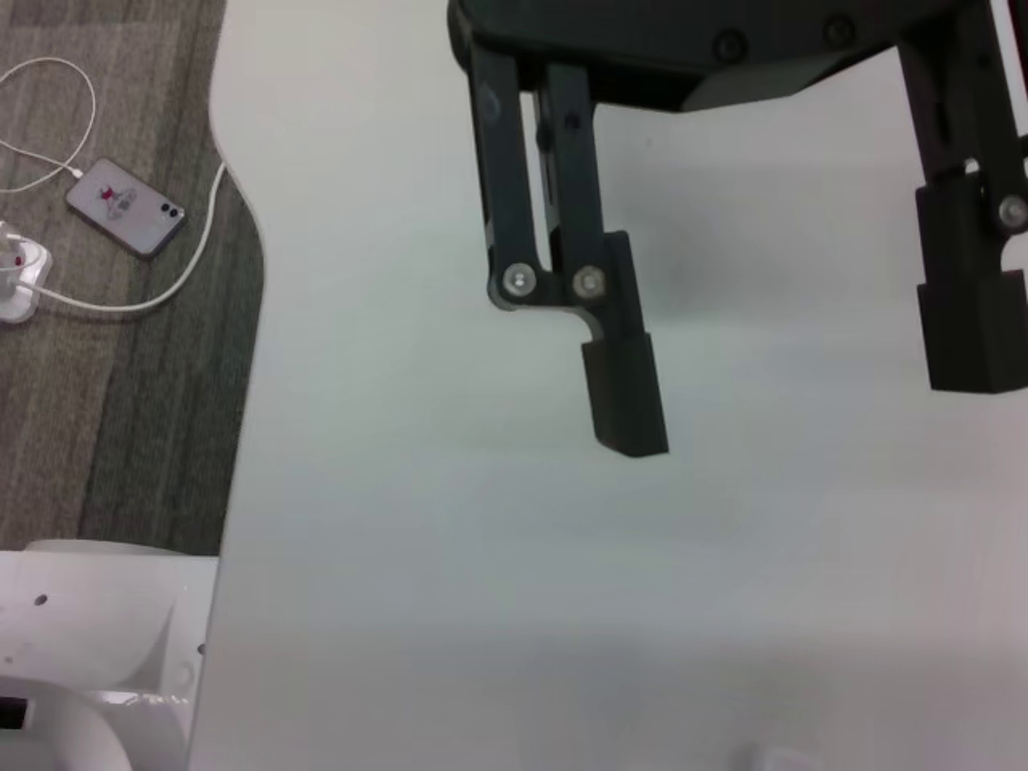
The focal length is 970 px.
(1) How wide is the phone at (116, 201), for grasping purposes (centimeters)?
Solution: 7.3 cm
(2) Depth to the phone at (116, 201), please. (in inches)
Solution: 46.2 in
